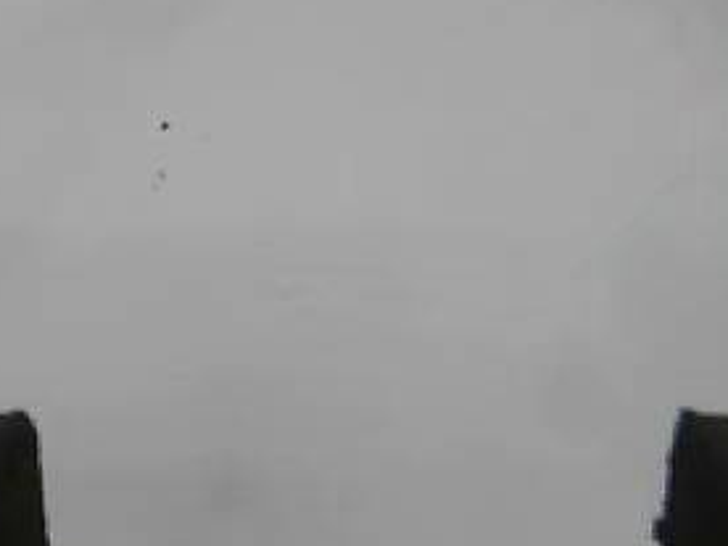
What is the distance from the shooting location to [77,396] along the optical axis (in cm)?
36.7

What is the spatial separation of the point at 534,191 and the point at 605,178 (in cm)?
2.2

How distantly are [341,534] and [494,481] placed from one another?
41mm

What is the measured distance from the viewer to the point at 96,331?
377mm

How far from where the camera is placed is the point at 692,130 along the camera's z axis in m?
0.410

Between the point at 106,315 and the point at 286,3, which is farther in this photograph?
the point at 286,3

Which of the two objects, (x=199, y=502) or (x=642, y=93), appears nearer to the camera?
(x=199, y=502)

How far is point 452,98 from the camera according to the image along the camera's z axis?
41.8cm

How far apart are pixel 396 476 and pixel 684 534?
23.8cm

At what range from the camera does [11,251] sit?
0.391 metres

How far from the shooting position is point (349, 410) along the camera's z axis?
363 mm

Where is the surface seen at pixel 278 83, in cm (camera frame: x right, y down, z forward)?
(-2.7, -5.9, 42.3)

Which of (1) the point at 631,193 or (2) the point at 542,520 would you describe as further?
(1) the point at 631,193

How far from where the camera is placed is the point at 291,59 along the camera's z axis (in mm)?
428

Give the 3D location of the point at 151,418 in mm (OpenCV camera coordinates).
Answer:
(-56, 38, 363)

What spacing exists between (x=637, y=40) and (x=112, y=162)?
16.8 cm

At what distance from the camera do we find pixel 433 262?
387 mm

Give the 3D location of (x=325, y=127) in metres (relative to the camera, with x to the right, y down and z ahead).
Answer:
(-0.012, -0.044, 0.413)

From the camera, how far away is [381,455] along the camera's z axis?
1.168 ft

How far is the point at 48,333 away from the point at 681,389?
172 millimetres
